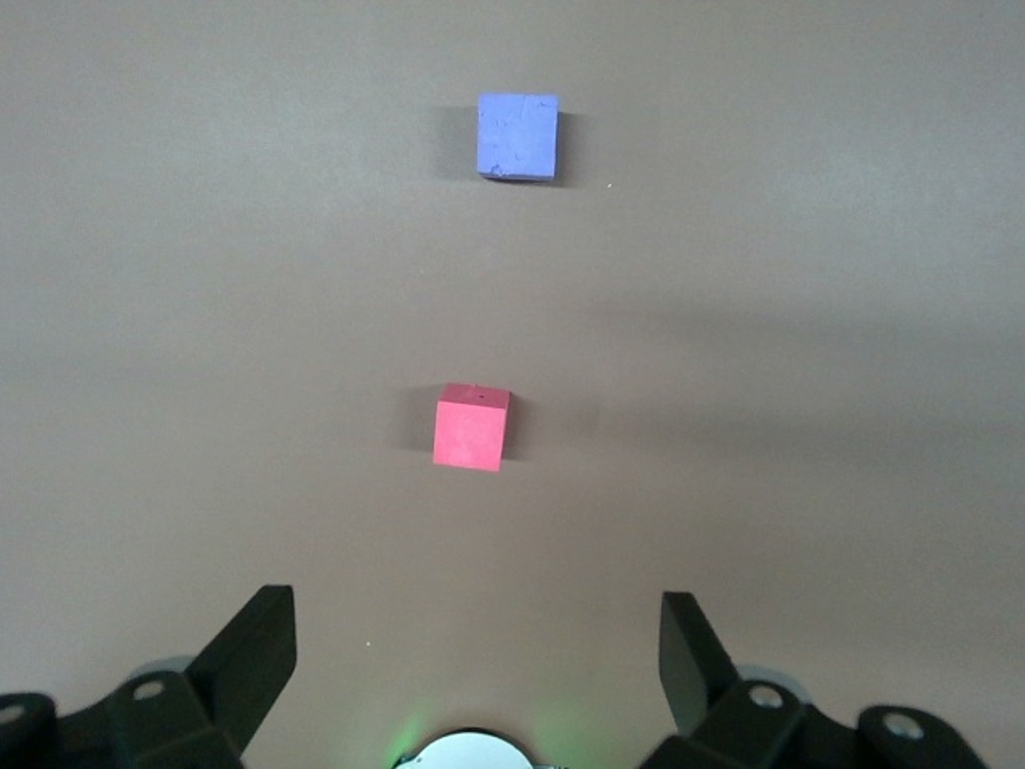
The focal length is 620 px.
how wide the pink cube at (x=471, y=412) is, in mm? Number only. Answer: 59
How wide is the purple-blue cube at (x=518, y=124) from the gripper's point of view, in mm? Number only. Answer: 59
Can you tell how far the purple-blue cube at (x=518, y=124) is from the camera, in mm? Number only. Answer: 475
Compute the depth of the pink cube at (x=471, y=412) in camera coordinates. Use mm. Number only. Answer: 540
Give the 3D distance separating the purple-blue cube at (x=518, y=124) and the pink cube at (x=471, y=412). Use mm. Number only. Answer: 236
